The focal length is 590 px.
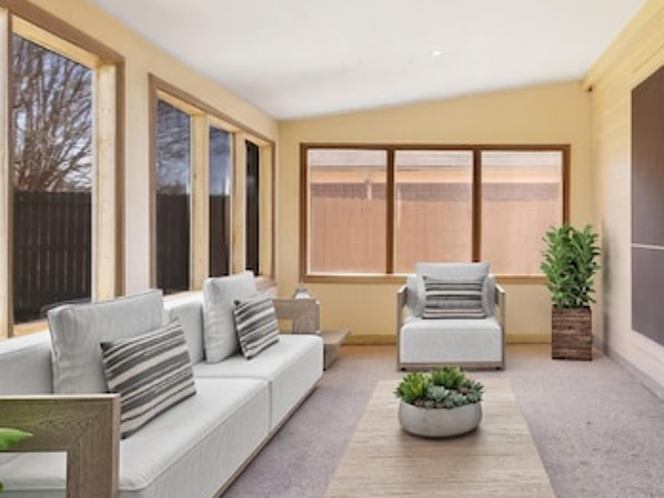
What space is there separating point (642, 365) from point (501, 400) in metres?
2.10

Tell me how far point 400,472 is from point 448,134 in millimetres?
4744

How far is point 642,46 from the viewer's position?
170 inches

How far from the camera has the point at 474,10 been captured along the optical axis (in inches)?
150

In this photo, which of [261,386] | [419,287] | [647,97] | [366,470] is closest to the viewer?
[366,470]

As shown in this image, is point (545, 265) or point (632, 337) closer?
point (632, 337)

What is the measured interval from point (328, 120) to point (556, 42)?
277 centimetres

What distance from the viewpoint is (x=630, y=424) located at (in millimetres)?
3514

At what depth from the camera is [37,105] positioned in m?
3.19

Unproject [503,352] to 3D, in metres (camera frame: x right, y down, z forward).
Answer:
(1.52, 0.91, 5.03)

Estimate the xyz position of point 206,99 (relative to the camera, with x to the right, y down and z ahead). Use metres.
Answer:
(-0.95, -1.18, 4.81)

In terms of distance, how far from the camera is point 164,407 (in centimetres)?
278

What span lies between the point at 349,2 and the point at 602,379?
11.6 feet

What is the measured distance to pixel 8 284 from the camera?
2.85m

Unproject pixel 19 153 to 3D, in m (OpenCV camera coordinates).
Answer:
(-1.43, -0.46, 3.03)

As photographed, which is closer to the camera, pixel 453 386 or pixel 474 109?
pixel 453 386

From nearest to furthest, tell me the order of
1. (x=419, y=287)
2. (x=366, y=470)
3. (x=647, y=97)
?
(x=366, y=470) → (x=647, y=97) → (x=419, y=287)

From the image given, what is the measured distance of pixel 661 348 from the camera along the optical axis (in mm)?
4030

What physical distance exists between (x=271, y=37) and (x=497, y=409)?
2780 millimetres

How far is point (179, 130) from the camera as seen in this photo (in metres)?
4.70

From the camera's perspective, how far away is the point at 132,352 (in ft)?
8.99

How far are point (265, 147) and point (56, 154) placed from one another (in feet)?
11.3
